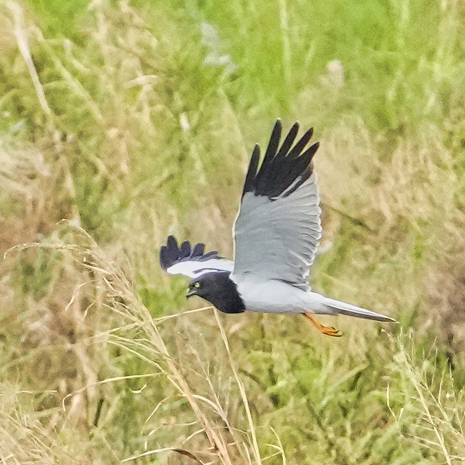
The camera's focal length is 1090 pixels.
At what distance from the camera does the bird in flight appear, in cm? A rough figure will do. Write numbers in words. Two hundred thirty-seven centimetres
